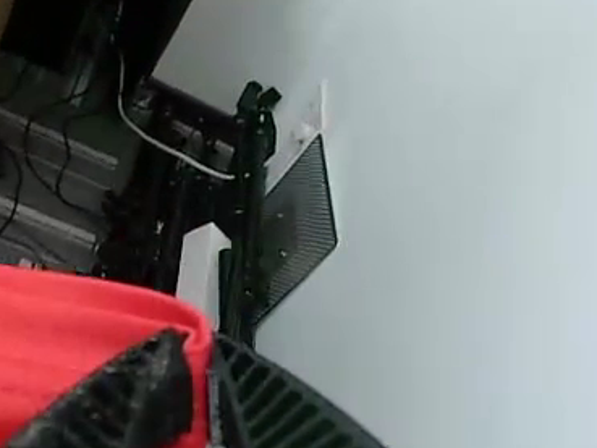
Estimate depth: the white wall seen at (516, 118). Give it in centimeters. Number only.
75.2
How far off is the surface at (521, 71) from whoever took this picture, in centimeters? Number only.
76.6
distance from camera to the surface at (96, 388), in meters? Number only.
0.110
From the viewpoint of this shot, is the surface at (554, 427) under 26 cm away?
No.
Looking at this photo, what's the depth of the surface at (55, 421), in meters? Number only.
0.100
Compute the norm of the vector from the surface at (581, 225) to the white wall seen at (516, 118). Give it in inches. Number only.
6.0
